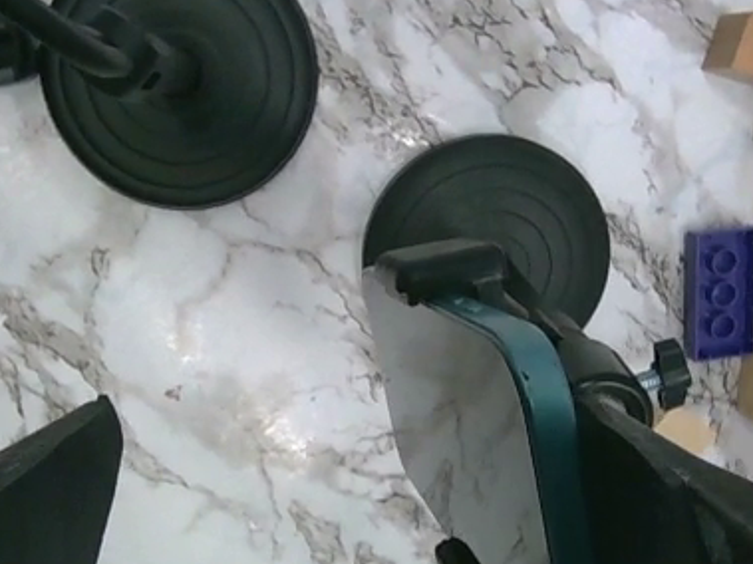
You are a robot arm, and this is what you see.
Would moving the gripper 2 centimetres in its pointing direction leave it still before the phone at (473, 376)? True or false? false
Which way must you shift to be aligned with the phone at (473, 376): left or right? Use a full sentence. Relative to the gripper, the phone at (473, 376) is on the right.
